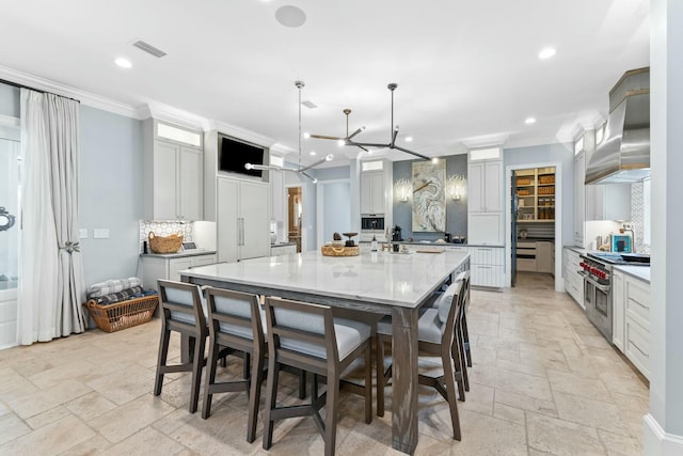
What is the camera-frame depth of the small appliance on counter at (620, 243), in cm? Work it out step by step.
Opposite edges: (610, 243), (633, 243)
Actual size parallel to the image plane: about 29.1 cm
Size in pixels = 633 - 610 = 23 px
Focal length: about 310 px
Depth = focal length * actual size / size in pixels = 310 * 29.1 / 23 = 392.2 cm
